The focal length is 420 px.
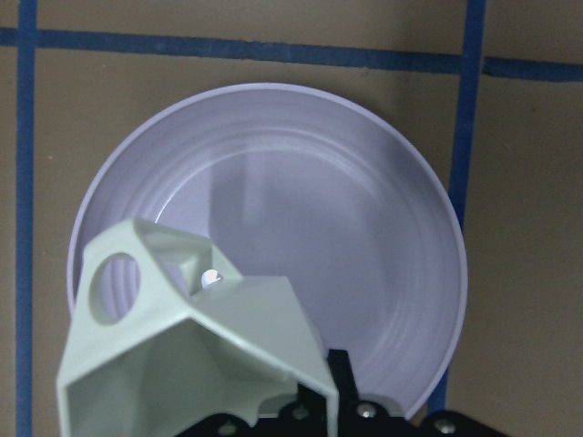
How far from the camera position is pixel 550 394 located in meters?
0.24

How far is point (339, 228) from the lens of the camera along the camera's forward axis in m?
0.23

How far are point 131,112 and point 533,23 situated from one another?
218 millimetres

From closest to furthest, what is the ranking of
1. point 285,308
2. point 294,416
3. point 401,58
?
point 294,416 < point 285,308 < point 401,58

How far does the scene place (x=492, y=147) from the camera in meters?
0.23

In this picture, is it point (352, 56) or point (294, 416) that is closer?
point (294, 416)

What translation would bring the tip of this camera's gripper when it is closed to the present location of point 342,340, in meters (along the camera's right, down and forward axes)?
(0.014, 0.009, 0.072)

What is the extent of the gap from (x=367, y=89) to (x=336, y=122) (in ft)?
0.09

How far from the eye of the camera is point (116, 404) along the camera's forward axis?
0.15 metres

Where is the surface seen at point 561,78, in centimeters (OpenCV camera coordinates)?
(14.1, -7.4, 22.2)

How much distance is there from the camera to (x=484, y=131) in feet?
0.74

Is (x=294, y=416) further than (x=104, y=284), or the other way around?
(x=104, y=284)

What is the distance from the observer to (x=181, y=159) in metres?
0.22

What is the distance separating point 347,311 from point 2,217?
20.0 cm

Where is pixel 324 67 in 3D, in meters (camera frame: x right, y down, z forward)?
(0.016, -0.080, 0.224)

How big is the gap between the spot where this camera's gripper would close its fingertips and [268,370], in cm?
2.6

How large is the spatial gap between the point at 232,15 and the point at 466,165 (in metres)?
0.15

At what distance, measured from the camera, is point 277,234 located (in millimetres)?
229

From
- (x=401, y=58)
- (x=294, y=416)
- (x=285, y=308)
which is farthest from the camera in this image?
(x=401, y=58)

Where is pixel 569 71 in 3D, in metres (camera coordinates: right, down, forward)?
(0.145, -0.077, 0.222)

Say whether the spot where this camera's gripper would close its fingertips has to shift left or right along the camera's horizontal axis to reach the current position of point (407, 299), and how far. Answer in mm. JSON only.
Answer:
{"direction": "right", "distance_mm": 49}

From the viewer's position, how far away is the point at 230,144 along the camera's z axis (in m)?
0.22

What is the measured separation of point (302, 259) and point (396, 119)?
9.1 centimetres

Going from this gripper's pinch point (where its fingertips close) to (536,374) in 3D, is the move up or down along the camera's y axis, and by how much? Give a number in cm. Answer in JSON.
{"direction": "down", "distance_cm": 3.1}

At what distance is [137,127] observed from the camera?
0.23 metres

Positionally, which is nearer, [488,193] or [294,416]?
[294,416]

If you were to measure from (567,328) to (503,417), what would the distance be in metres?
0.06
